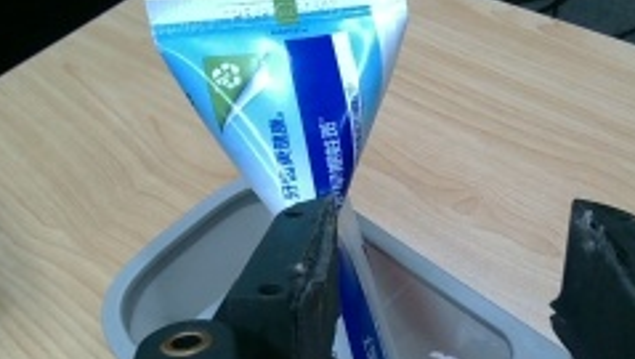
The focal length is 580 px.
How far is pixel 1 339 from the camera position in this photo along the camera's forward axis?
12.78 inches

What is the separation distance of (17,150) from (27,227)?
0.076 meters

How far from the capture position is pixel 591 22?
1.350m

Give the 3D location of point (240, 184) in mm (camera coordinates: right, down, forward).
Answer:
(-24, 2, 196)

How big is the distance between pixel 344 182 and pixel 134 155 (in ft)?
0.977

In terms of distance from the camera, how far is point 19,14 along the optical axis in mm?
753

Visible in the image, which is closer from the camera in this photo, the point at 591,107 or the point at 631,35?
the point at 591,107

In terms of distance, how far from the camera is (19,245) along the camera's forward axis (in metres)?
0.368

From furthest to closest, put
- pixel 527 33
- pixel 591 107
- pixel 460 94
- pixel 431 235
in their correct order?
1. pixel 527 33
2. pixel 460 94
3. pixel 591 107
4. pixel 431 235

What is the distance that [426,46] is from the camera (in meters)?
0.408

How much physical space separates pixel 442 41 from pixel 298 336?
367 millimetres

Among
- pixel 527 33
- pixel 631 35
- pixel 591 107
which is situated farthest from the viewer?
pixel 631 35

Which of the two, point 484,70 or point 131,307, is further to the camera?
point 484,70

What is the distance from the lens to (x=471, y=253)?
0.289 meters

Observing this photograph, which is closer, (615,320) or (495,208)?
(615,320)

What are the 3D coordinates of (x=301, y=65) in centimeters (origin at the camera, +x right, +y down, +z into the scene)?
(-0.3, -2.5, 13.4)

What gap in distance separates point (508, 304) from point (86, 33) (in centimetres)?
40.9

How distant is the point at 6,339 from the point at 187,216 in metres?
0.192

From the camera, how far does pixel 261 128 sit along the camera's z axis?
0.133 m

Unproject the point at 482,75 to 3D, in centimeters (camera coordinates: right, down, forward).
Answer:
(10.9, -6.9, 37.7)

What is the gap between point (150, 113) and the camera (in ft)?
1.388

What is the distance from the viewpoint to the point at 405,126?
14.19 inches

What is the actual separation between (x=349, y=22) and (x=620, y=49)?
30.2 centimetres
